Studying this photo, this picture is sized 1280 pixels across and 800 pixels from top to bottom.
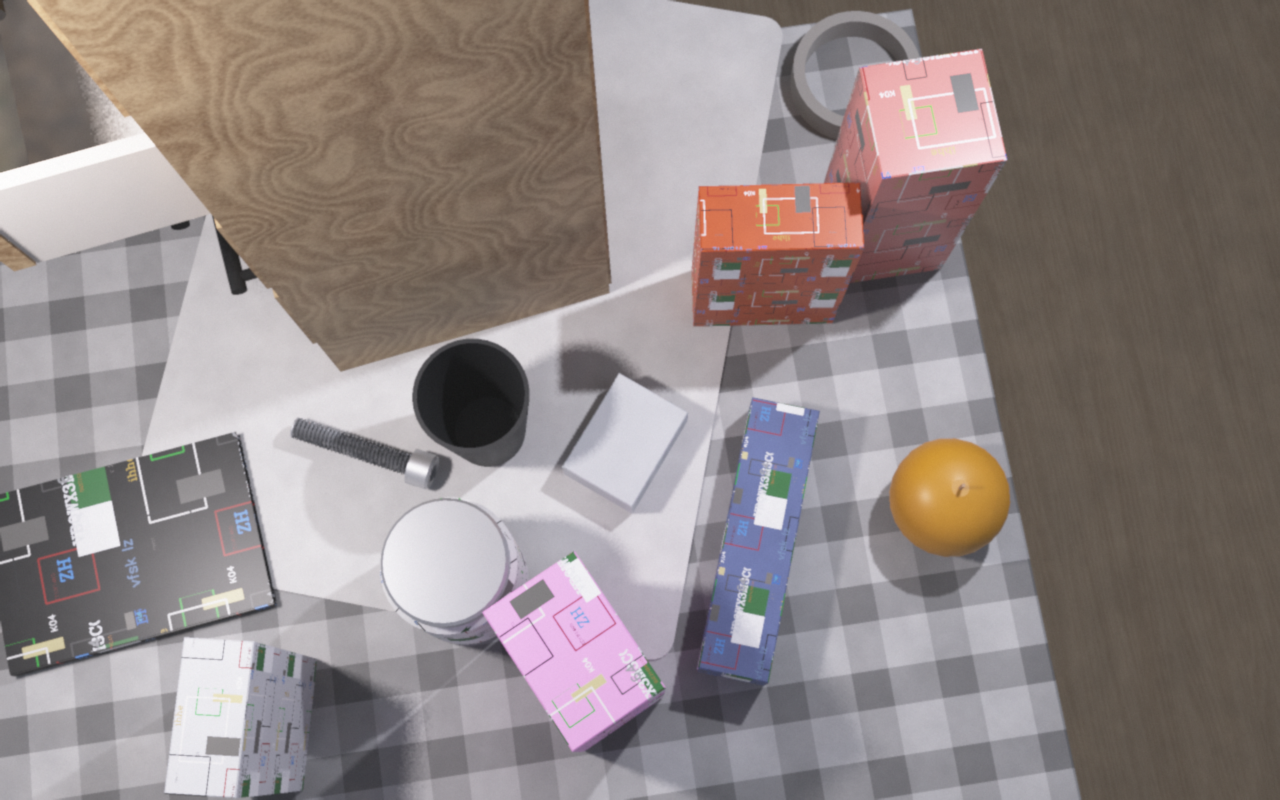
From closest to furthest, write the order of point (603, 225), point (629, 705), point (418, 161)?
point (418, 161) → point (629, 705) → point (603, 225)

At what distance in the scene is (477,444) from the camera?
3.394 ft

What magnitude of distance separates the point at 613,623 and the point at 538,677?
0.173 ft

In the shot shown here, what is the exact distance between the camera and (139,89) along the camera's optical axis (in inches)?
23.94

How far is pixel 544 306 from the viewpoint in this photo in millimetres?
1047

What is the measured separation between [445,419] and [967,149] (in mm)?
386

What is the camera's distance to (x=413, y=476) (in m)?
1.01

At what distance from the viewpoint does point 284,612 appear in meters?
1.01

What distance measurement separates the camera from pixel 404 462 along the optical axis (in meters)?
1.02

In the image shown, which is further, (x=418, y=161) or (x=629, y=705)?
(x=629, y=705)

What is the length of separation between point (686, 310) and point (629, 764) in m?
0.32

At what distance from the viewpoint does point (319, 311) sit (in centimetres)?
92.1

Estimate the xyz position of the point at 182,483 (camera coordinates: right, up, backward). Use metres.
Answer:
(-0.314, -0.057, -1.023)

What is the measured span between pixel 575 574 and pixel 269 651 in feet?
0.62

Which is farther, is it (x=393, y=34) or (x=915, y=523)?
(x=915, y=523)

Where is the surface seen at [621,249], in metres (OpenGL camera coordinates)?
(-0.013, 0.108, -1.071)

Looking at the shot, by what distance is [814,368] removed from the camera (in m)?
1.05
